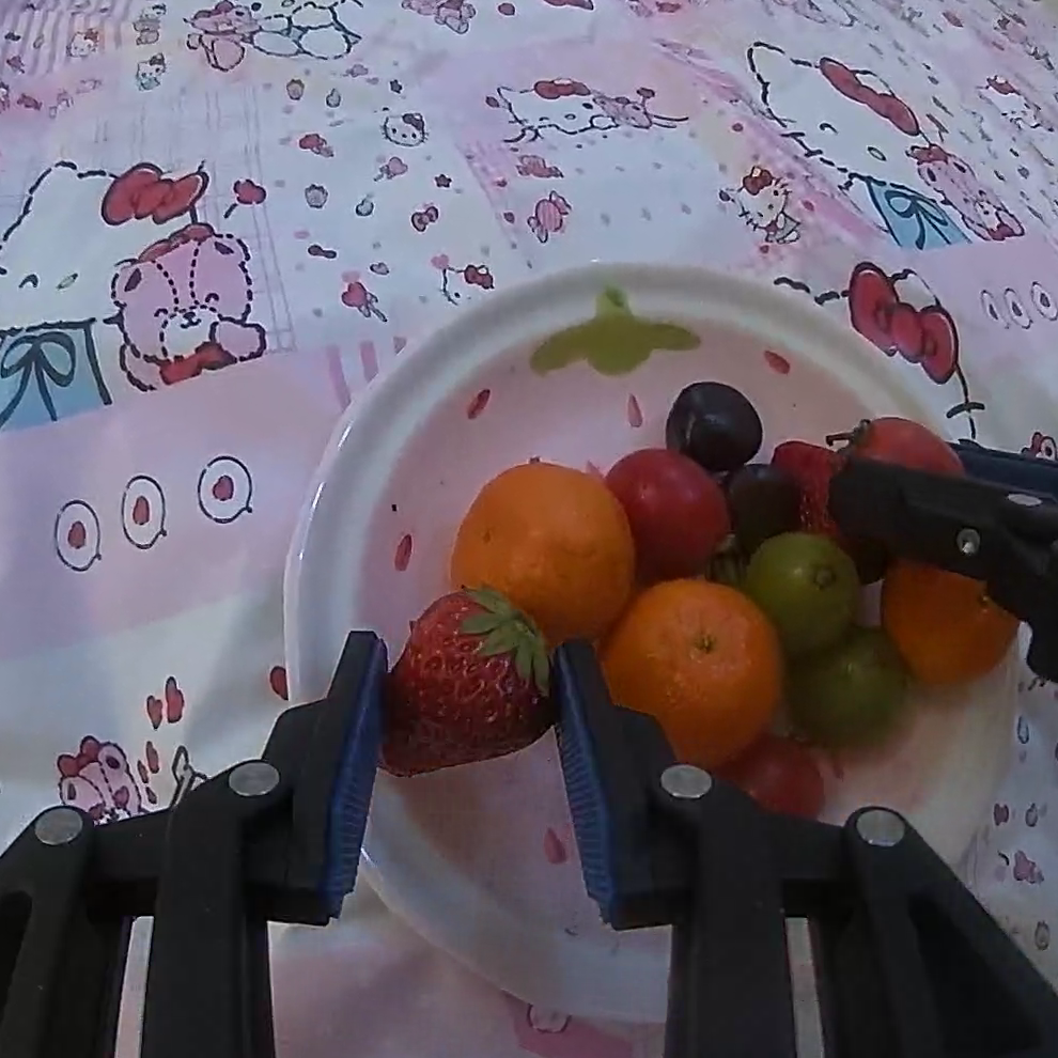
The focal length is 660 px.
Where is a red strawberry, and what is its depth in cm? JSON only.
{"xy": [468, 686], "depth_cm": 10.5}
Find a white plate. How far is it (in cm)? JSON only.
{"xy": [343, 488], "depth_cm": 15.3}
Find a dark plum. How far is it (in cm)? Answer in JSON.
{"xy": [714, 424], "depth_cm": 16.9}
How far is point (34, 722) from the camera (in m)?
0.138
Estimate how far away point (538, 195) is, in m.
0.203
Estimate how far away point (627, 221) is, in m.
0.199
